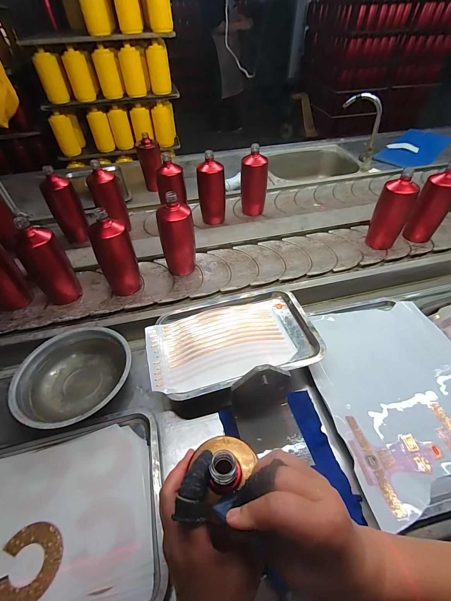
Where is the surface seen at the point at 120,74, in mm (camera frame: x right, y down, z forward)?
(-465, -1005, 1211)

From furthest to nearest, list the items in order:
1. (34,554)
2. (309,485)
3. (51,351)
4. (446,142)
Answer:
(446,142), (51,351), (34,554), (309,485)

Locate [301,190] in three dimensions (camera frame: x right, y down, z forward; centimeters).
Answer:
(28.4, -41.1, 102.0)

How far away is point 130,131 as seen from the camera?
4.442 feet

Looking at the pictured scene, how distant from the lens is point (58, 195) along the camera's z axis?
2.459ft

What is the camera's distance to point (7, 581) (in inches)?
13.62

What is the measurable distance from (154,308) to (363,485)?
0.498 meters

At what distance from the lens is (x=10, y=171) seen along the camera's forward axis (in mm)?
1405

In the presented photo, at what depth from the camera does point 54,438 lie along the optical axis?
1.520 ft

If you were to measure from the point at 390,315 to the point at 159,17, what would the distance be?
4.771 feet

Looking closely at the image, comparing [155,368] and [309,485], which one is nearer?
[309,485]

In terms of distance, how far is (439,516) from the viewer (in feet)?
1.202

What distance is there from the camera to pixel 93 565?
1.160 ft

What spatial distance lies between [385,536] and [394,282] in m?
0.646

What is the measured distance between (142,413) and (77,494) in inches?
5.37

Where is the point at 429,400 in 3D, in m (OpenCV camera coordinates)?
(0.368, 0.180, 0.492)

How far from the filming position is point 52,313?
2.057ft

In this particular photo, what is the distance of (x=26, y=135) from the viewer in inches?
54.23

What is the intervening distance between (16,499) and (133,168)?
123.0 centimetres

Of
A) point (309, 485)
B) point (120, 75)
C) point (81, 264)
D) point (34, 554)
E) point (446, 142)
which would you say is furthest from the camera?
point (446, 142)

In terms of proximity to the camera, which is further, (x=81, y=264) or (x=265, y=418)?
(x=81, y=264)

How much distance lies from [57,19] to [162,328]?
1852mm

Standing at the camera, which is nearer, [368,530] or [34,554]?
[368,530]
